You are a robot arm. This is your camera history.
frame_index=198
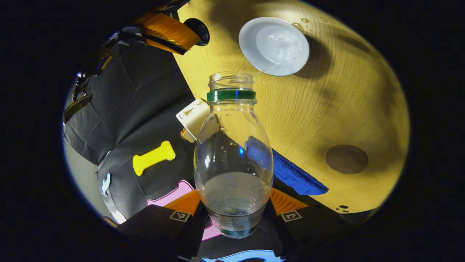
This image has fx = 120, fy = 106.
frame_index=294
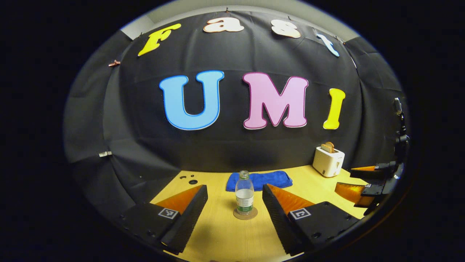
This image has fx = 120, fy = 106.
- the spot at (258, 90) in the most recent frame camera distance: 18.4 inches
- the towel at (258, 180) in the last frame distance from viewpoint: 19.5 inches
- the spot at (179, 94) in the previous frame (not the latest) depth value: 21.9 inches
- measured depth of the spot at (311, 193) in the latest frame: 14.0 inches
